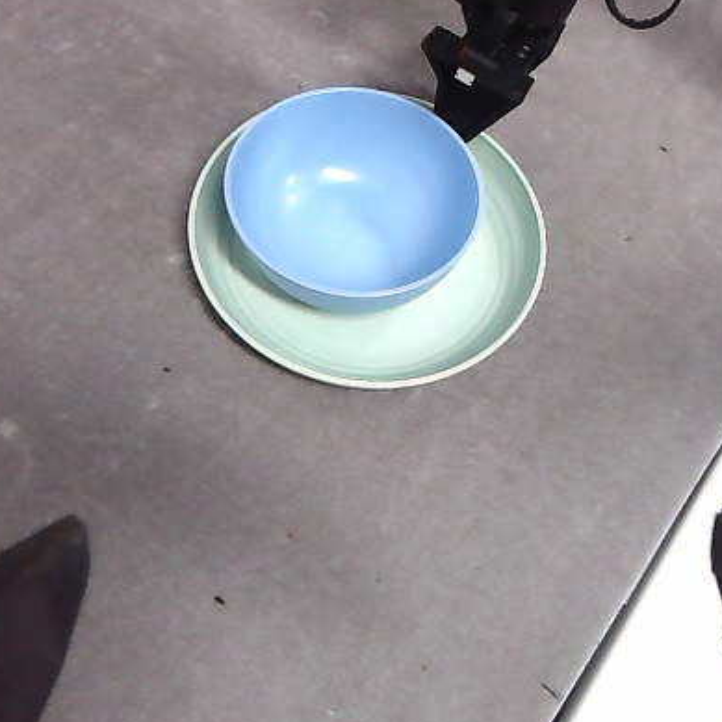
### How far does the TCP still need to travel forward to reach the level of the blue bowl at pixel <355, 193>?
39.5 centimeters.

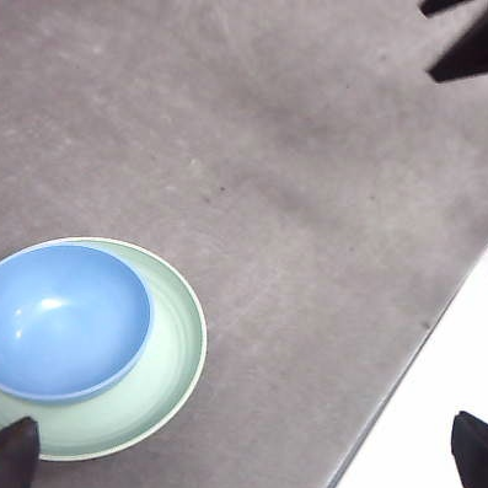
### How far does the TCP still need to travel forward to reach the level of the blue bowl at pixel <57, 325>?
32.4 centimeters.

